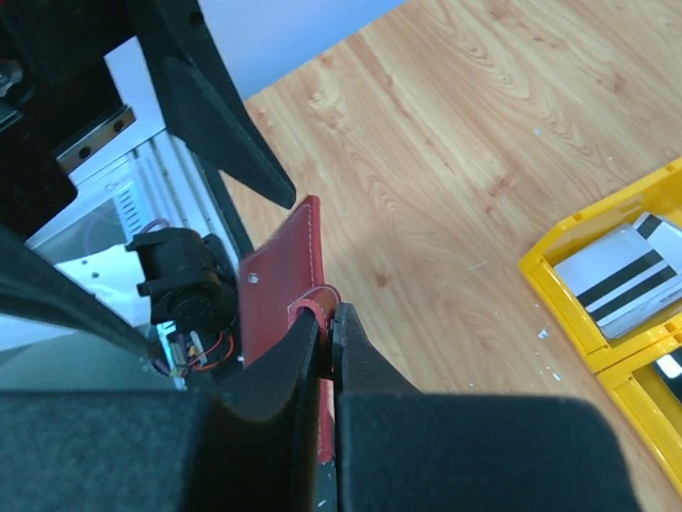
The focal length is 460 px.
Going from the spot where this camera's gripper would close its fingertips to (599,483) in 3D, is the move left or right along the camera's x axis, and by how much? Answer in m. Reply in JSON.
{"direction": "right", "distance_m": 0.020}

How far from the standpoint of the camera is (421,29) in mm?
616

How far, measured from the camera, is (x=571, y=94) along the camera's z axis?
522mm

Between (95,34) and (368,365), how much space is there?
163 mm

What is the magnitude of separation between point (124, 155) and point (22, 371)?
32.6 cm

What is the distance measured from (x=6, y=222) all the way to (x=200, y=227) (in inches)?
16.82

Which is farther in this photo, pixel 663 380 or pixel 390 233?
pixel 390 233

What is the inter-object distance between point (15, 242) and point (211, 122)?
88 millimetres

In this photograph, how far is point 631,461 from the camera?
0.39 m

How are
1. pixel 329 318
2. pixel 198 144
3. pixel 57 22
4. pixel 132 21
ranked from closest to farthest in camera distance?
1. pixel 329 318
2. pixel 57 22
3. pixel 132 21
4. pixel 198 144

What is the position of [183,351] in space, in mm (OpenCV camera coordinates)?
(-183, 111, 539)

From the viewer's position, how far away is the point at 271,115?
2.090 feet

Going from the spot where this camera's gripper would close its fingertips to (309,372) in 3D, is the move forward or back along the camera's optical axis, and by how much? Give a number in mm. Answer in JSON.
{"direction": "back", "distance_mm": 56}

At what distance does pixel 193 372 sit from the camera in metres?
0.53

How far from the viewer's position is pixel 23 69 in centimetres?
16.7

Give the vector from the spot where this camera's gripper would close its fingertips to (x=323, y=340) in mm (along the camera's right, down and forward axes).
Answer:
(-2, 3, -33)

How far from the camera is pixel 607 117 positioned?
0.50m

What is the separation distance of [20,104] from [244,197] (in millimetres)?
428

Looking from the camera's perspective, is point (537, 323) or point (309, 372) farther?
point (537, 323)

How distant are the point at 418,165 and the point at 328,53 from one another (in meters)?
0.23

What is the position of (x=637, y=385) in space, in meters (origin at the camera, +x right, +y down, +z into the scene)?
(0.242, 0.106, 0.366)

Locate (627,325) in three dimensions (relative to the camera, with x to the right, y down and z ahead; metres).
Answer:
(0.259, 0.063, 0.406)

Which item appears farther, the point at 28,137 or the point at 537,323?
the point at 537,323

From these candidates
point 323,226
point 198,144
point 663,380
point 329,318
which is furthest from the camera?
point 323,226

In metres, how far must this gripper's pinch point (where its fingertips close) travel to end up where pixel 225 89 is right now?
0.10

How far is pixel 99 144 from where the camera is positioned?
0.21m

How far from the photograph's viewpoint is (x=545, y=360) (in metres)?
0.43
